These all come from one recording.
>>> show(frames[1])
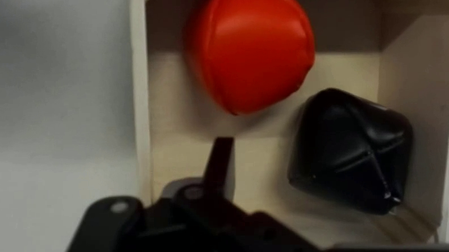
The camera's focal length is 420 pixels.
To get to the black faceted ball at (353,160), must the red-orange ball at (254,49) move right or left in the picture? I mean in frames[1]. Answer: right
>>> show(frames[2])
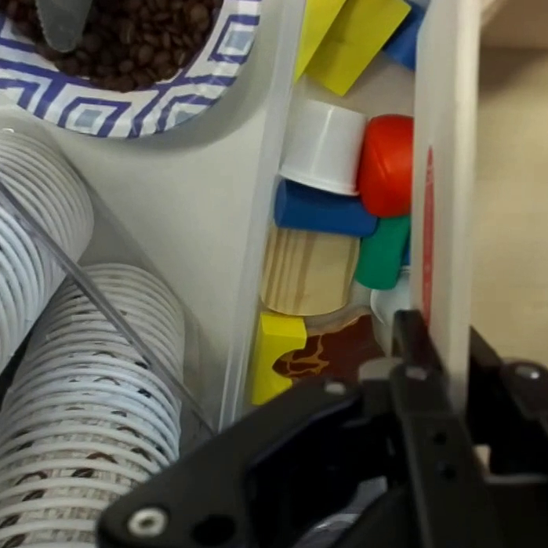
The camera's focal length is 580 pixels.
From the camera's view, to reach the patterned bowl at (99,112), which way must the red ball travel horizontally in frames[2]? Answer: left
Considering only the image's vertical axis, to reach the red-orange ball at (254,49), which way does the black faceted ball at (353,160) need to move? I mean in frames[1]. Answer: up
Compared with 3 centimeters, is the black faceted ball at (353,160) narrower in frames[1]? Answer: no
